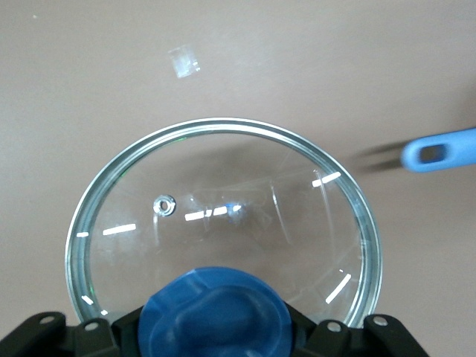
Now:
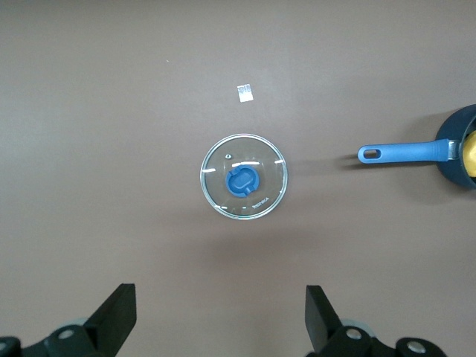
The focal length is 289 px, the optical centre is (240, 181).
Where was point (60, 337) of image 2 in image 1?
on the gripper
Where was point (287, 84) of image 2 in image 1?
[256, 35]
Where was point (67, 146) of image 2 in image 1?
out of view
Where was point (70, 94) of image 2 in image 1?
out of view
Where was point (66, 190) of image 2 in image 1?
out of view
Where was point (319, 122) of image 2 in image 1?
[319, 98]
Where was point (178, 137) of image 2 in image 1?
[85, 150]
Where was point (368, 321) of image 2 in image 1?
out of view
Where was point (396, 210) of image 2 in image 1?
[453, 227]
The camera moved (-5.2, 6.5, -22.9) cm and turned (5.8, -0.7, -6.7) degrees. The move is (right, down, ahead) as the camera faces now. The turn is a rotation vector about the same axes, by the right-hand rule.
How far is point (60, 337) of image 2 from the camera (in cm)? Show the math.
Match in image 1: it moves with the camera, so can't triangulate
Depth ≈ 10.1 cm
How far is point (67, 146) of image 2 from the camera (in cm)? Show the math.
Match in image 1: out of view, so can't triangulate
Depth ≈ 58.1 cm
